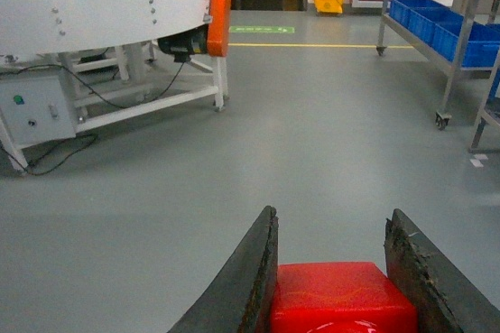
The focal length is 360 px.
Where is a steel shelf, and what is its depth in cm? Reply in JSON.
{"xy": [461, 45], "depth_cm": 201.1}
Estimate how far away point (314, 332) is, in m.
0.076
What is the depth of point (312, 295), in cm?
8.3
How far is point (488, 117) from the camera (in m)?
1.871
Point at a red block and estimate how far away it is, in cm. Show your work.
Position in the image: (342, 306)
Edges: (272, 305), (412, 305)
Size in the image = 412 − 272 = 140 px
True size ≈ 3.1 cm
Depth = focal length × true size / size in the image = 360 × 3.1 / 140 = 8.0 cm
